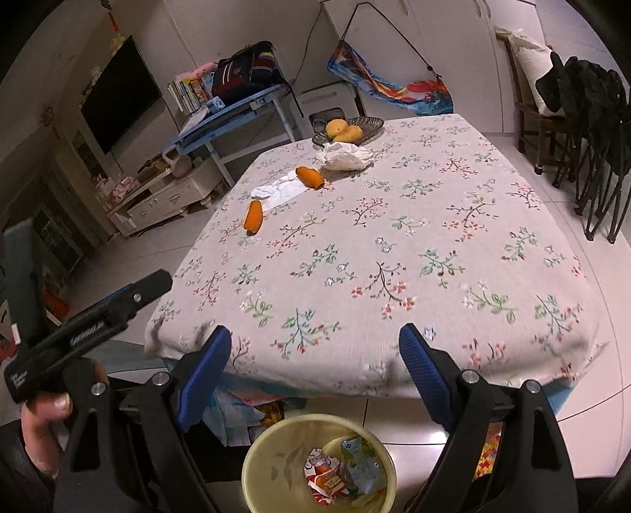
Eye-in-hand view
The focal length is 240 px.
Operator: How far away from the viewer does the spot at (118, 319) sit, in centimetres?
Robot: ~10.4 cm
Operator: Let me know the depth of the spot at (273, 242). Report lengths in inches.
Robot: ~11.3 in
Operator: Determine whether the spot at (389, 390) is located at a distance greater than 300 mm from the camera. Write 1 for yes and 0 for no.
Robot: 0
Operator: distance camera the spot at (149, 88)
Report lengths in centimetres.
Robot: ~121.4 cm
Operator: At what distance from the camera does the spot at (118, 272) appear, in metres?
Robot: ~1.704 m
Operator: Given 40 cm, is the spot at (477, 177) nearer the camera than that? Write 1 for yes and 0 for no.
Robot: 1
